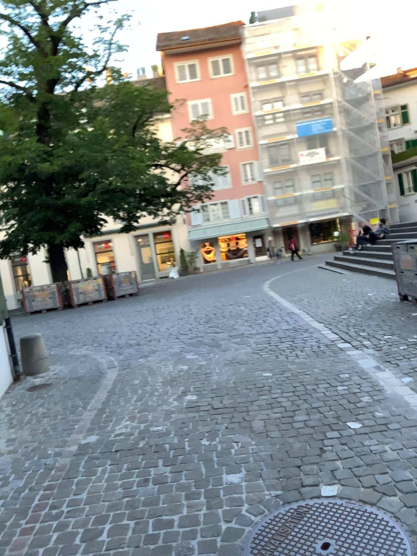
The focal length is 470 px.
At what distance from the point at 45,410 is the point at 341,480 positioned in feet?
9.01

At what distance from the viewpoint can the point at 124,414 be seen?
3857 mm

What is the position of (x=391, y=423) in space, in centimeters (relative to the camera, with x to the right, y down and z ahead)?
(121, 100, 307)

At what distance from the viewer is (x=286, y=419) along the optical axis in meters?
3.39

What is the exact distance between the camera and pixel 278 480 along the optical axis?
256 cm

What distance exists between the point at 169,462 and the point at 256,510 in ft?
2.57

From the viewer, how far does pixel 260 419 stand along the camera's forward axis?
11.3 feet

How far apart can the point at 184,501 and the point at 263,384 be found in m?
1.90

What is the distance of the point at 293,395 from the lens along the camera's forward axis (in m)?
3.87

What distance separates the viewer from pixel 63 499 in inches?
105

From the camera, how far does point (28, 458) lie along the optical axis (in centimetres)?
325

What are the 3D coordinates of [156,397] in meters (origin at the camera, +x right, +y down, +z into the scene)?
(-0.46, 1.13, 4.18)

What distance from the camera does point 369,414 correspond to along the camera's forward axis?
3.26m

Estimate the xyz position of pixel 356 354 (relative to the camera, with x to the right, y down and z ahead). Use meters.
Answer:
(1.53, 0.85, 4.80)

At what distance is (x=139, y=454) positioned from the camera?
10.2 ft
